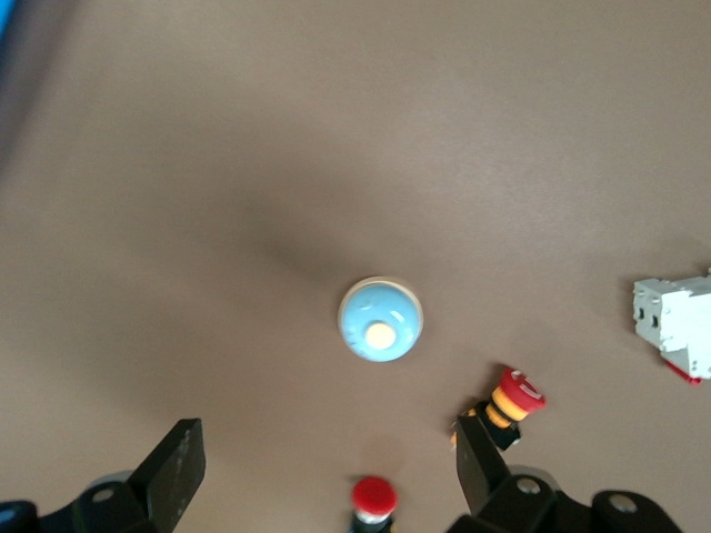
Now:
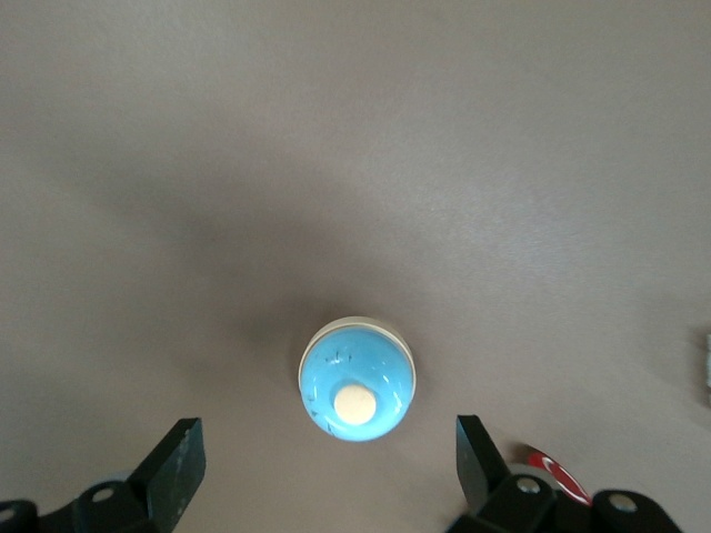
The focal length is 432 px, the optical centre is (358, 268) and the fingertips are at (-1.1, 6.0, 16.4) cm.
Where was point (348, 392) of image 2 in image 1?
[375, 329]
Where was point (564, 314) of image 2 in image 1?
[529, 270]
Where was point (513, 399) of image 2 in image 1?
[492, 331]
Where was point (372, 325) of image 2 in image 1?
[391, 283]
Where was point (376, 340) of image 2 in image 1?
[394, 293]
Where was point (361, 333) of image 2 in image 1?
[384, 288]
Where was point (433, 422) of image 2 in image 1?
[435, 349]
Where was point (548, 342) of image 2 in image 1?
[517, 290]
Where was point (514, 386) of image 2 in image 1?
[493, 323]
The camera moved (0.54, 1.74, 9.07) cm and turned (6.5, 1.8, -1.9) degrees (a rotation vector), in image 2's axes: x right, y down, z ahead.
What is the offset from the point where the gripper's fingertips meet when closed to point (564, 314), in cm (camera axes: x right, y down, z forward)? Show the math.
Same point in image 1: (529, 270)
Lens distortion: small
Corrected for the turn = (529, 270) rotated by (-6.5, -1.8, 1.9) degrees = (514, 324)
Parallax in x = 514 - 564 = -50 px
Pixels from centre = 514 - 358 = 156 px
Depth = (focal length * move right - pixels from centre * move ahead) / parallax = (432 * 0.54 - 156 * 9.07) / (-50) = (233.28 - 1414.92) / (-50) = -1181.64 / (-50) = 23.6 cm
Right of the camera: about 11.4 cm
Down from the camera: about 2.6 cm
From the fingertips = (right, down, depth) - fingertips = (11.4, 2.6, 23.6) - (-1.1, 6.0, 16.4) = (12.5, -3.4, 7.2) cm
If I closed now, would that point be between the fingertips? no
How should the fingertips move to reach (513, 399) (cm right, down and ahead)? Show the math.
Same point in image 1: (492, 331)
Lens distortion: small
Corrected for the turn = (492, 331) rotated by (-6.5, -1.8, 1.9) degrees = (477, 386)
Parallax in x = 477 - 513 = -36 px
Pixels from centre = 477 - 358 = 119 px
Depth = (focal length * move right - pixels from centre * move ahead) / parallax = (432 * 0.54 - 119 * 9.07) / (-36) = (233.28 - 1079.33) / (-36) = -846.05 / (-36) = 23.5 cm
Right of the camera = (x - centre x) * depth / focal length = (513 - 358) * 23.5 / 432 = 8.4 cm
Down from the camera = (y - centre y) * depth / focal length = (399 - 268) * 23.5 / 432 = 7.1 cm
From the fingertips = (right, down, depth) - fingertips = (8.4, 7.1, 23.5) - (-1.1, 6.0, 16.4) = (9.5, 1.1, 7.1) cm
If I closed now, would that point be between the fingertips? no
